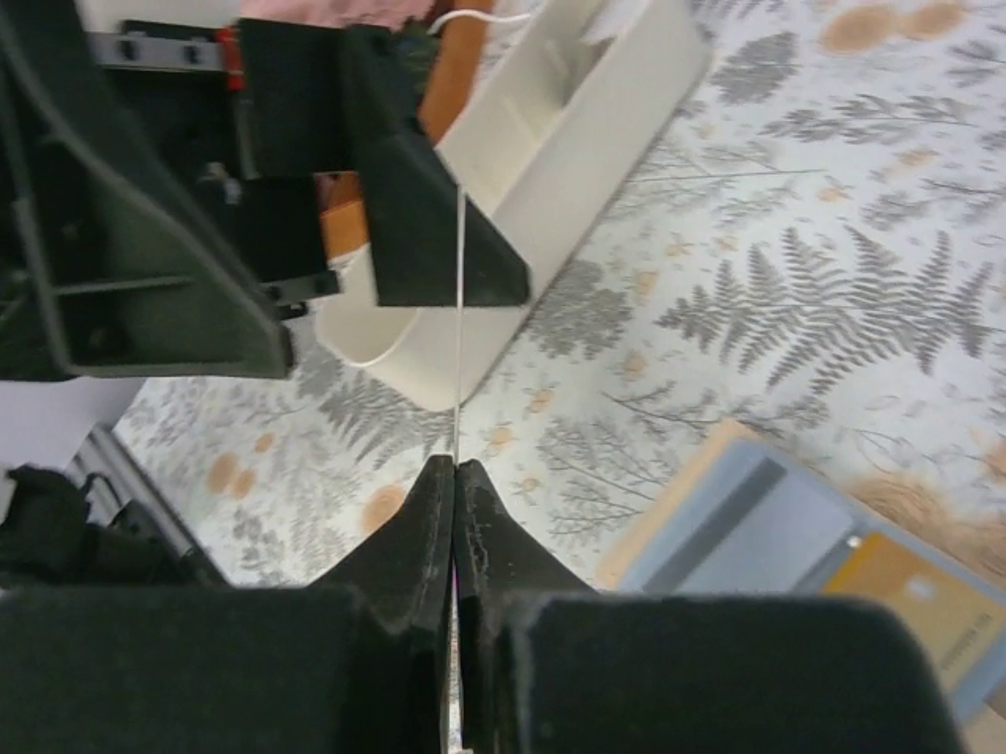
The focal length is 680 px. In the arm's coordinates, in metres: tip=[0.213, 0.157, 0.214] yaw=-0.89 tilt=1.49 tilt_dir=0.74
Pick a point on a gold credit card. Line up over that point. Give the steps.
Gold credit card: at (956, 619)
Spot straight below the gripper: (752, 651)
Error right in the picture ≈ 0.076 m
Error up in the picture ≈ -0.003 m
Picture right, in the arm's axes = (cos(yaw), sin(yaw)) = (cos(-0.89), sin(-0.89)) = (0.629, -0.777)
Picture up, in the arm's axes = (-sin(yaw), cos(yaw)) = (0.777, 0.629)
Move = error right * picture right + error up * picture up = 0.076 * (0.629, -0.777) + (-0.003) * (0.777, 0.629) = (0.045, -0.061) m
Target = tip + move = (0.213, 0.157) + (0.045, -0.061) = (0.258, 0.096) m
Distance to move = sqrt(0.045^2 + (-0.061)^2) = 0.076 m
Already lined up (within 0.02 m)? 0.076 >= 0.02, so no
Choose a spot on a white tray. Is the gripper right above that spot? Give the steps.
White tray: at (544, 145)
Spot straight below the gripper: (752, 651)
Error right in the picture ≈ -0.032 m
Error up in the picture ≈ 0.280 m
Picture right, in the arm's axes = (cos(yaw), sin(yaw)) = (cos(-0.89), sin(-0.89)) = (0.629, -0.777)
Picture up, in the arm's axes = (-sin(yaw), cos(yaw)) = (0.777, 0.629)
Move = error right * picture right + error up * picture up = -0.032 * (0.629, -0.777) + 0.280 * (0.777, 0.629) = (0.197, 0.201) m
Target = tip + move = (0.213, 0.157) + (0.197, 0.201) = (0.410, 0.358) m
Distance to move = sqrt(0.197^2 + 0.201^2) = 0.281 m
Lined up (within 0.02 m)? 0.281 >= 0.02, so no
